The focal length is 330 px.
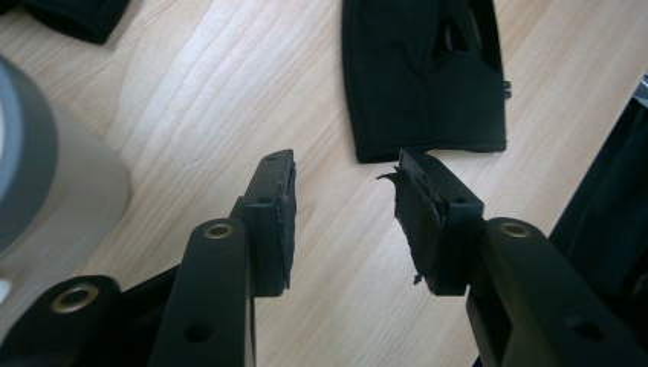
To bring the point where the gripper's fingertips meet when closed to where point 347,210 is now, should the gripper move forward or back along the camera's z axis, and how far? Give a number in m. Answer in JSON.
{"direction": "forward", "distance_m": 0.075}

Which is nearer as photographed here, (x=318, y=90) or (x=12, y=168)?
(x=12, y=168)

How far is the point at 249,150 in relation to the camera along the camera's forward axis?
184 millimetres

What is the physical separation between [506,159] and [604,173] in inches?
4.15

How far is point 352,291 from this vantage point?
180mm

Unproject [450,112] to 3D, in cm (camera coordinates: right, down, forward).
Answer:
(7.0, -4.0, 18.5)

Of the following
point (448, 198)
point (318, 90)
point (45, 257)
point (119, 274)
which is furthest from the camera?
point (318, 90)

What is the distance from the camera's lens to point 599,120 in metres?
0.218

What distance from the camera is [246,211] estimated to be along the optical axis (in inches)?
3.09

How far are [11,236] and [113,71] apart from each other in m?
0.122

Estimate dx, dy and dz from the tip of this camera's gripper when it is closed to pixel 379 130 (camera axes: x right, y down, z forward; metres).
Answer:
(0.021, -0.031, 0.072)

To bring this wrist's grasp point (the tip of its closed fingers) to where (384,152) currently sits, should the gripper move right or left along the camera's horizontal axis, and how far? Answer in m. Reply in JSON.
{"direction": "right", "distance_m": 0.023}

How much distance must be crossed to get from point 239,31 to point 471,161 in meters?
0.159

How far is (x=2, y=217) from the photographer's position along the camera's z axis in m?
0.085

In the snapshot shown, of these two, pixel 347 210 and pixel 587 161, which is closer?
pixel 347 210

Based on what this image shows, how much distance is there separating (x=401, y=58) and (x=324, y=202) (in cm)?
9.4

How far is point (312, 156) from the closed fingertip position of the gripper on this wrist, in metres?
0.080

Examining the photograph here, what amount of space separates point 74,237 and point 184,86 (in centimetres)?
9.5

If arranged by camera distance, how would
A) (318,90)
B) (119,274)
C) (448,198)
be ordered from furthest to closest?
(318,90) > (119,274) > (448,198)

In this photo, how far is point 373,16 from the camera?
7.79 inches

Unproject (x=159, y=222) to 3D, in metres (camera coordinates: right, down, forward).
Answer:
(-0.086, 0.020, 0.172)

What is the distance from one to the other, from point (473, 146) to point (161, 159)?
0.172m

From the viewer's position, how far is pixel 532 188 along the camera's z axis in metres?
0.204

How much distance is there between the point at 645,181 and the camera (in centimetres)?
24.1

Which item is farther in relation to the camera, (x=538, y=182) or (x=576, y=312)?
(x=538, y=182)

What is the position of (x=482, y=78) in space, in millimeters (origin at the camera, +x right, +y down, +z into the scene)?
(90, -60, 188)

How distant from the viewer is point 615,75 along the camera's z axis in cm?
22.5
